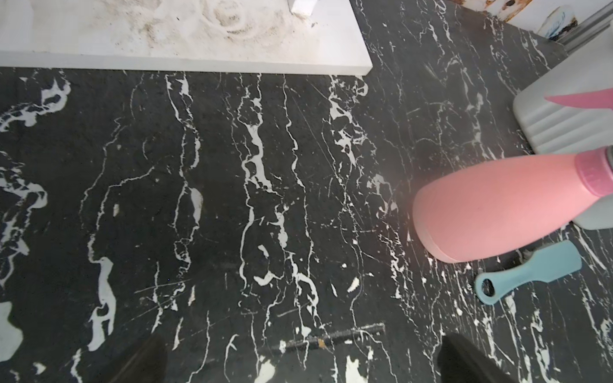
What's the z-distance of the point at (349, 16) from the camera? 34.3 centimetres.
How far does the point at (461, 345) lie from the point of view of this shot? 8.8 centimetres.
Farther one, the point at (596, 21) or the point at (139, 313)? The point at (596, 21).
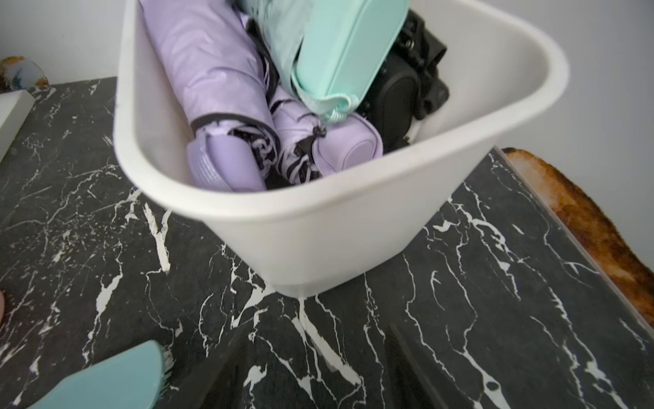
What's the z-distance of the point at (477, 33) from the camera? 11.2 centimetres.
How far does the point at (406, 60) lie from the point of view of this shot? 12.9 centimetres.
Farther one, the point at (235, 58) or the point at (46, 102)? The point at (46, 102).
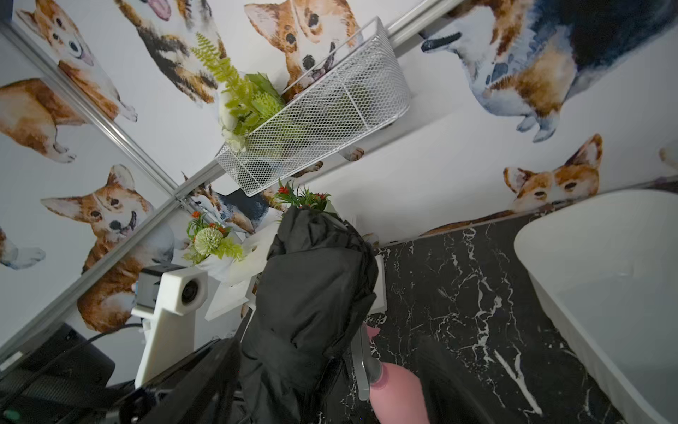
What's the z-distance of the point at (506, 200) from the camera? 53.0 centimetres.
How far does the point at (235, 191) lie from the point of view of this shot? 75.3 centimetres.
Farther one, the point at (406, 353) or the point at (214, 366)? The point at (406, 353).
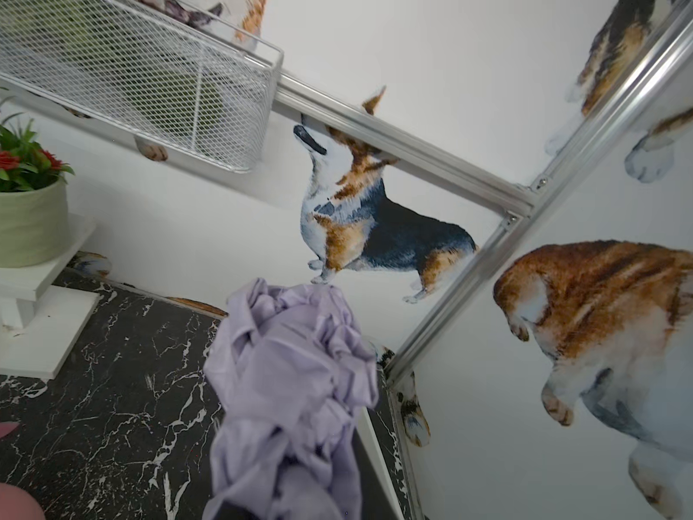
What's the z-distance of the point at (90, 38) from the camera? 25.2 centimetres.
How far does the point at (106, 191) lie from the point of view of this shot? 44.5 centimetres.
